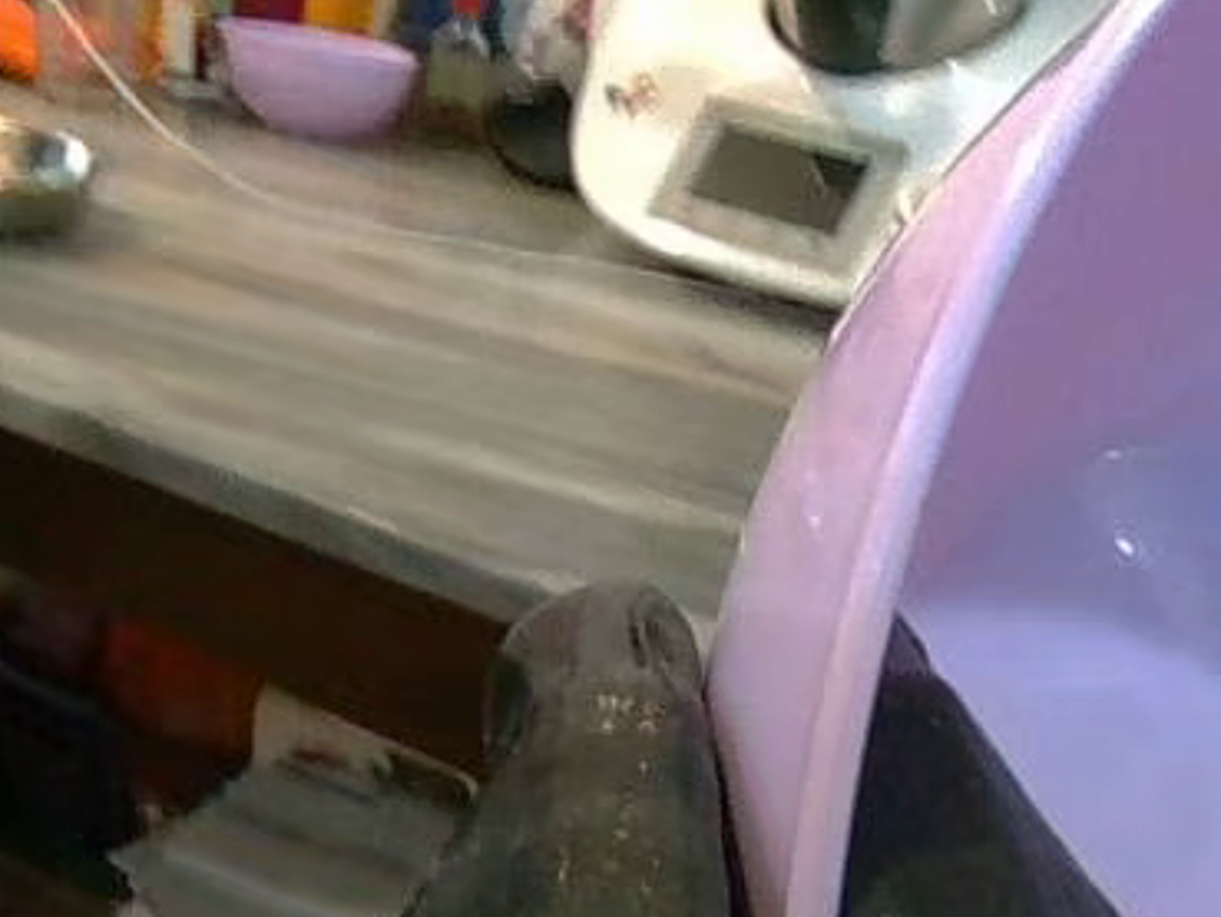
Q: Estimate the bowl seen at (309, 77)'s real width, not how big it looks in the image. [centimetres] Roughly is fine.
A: 7 cm.
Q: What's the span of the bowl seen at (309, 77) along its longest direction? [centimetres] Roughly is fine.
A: 12 cm.
